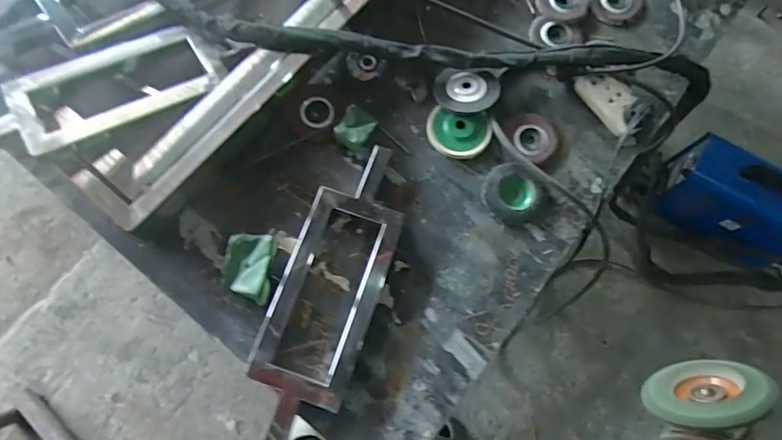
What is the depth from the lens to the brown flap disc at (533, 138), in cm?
72.3
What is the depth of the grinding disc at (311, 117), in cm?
72.1
